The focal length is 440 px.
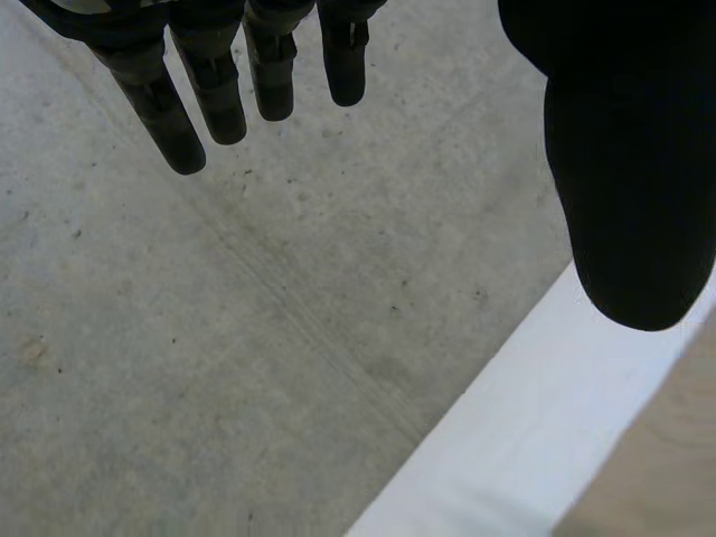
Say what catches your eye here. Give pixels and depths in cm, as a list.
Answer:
- grey wall (225, 337): 54.7 cm

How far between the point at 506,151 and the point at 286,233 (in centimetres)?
38.7

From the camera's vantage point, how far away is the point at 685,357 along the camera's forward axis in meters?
0.349

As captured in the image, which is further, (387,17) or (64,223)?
(387,17)

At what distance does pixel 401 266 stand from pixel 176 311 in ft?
0.996

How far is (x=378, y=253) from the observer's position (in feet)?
2.043

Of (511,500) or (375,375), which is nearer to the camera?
(511,500)

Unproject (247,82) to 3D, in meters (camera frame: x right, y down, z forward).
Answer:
(-0.157, -0.268, 0.617)

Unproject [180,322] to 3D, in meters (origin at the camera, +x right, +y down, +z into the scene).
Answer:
(-0.218, 0.062, 0.536)

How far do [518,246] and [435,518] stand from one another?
1.384 ft

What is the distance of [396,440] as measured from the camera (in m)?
0.579

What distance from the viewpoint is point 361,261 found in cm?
61.4

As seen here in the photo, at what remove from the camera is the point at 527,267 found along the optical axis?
68.4 cm

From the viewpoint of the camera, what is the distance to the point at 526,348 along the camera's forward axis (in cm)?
57.6

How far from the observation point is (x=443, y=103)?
701 millimetres

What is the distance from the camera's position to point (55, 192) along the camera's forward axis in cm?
52.5

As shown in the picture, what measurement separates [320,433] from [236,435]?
103 millimetres
